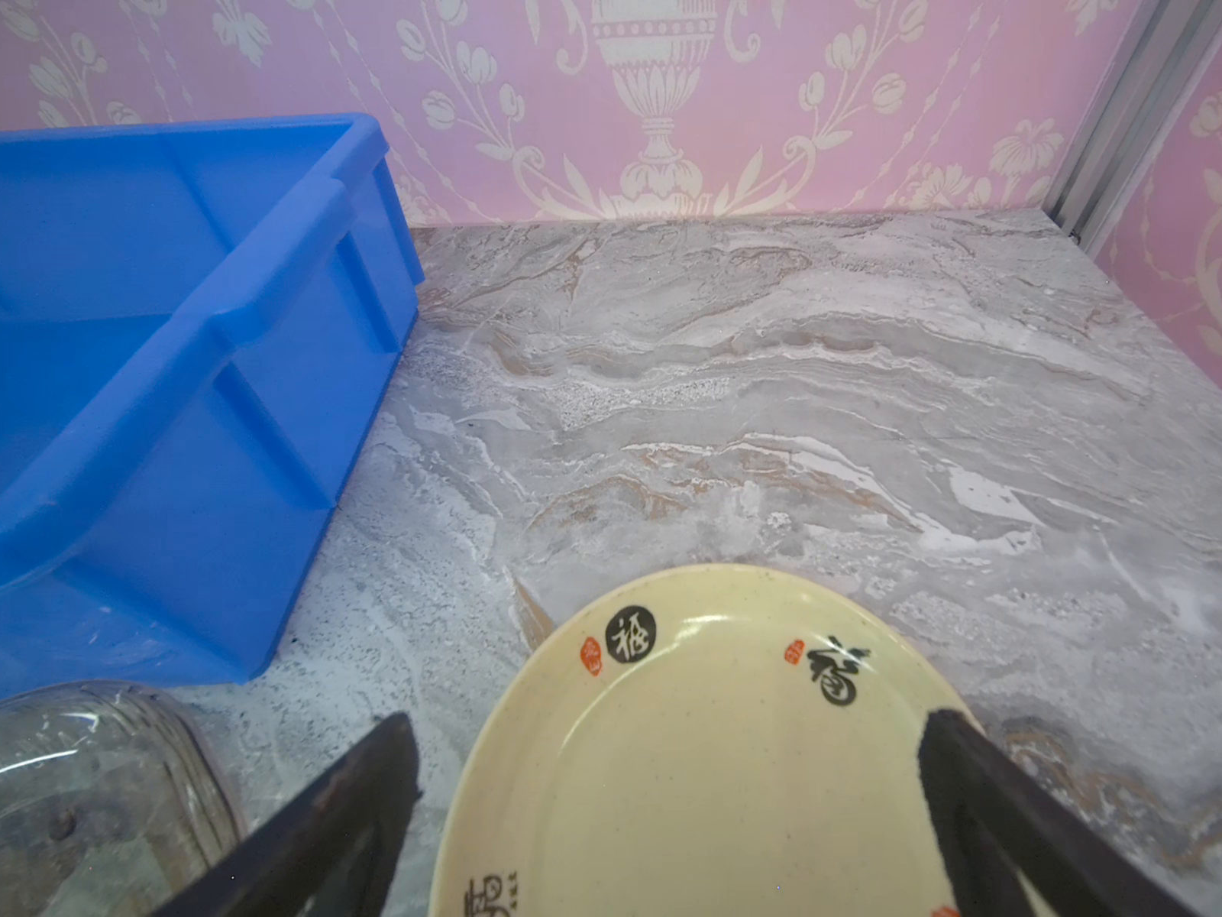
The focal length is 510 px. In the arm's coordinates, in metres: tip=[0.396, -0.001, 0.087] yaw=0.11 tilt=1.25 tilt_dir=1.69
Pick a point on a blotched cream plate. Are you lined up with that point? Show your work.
Blotched cream plate: at (690, 775)
Spot straight below the gripper: (673, 836)
Gap right in the picture ~ 0.005 m
Gap up in the picture ~ 0.015 m
Picture right, in the arm's axes = (cos(yaw), sin(yaw)) = (cos(0.11), sin(0.11)) = (0.994, 0.110)
Picture up, in the arm's axes = (-sin(yaw), cos(yaw)) = (-0.110, 0.994)
Move = gap right * picture right + gap up * picture up = 0.005 * (0.994, 0.110) + 0.015 * (-0.110, 0.994) = (0.003, 0.015) m
Goal = tip + move = (0.396, -0.001) + (0.003, 0.015) = (0.399, 0.014) m
Length of the move = sqrt(0.003**2 + 0.015**2) = 0.015 m
Lined up (within 0.02 m)? 0.015 < 0.02, so yes
